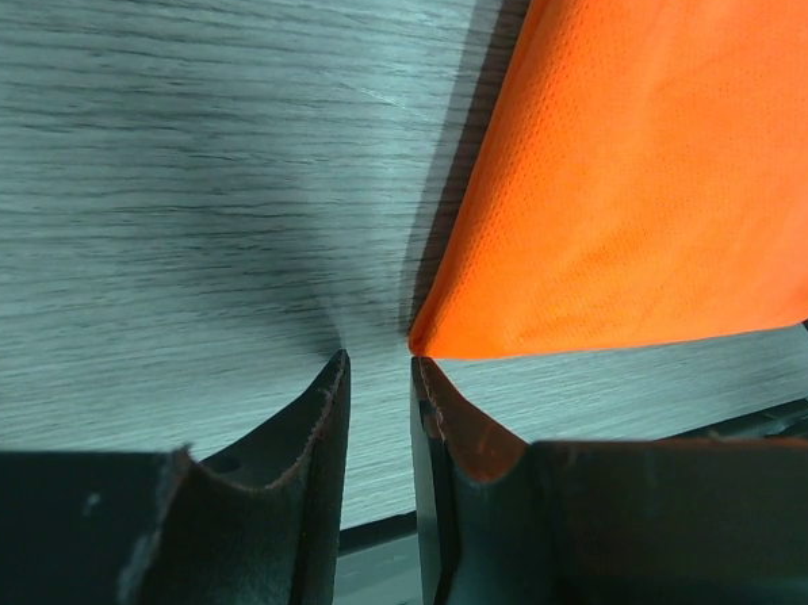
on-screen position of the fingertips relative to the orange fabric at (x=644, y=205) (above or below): below
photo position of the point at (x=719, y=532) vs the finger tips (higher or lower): lower
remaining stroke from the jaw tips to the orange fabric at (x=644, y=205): 1.4 inches
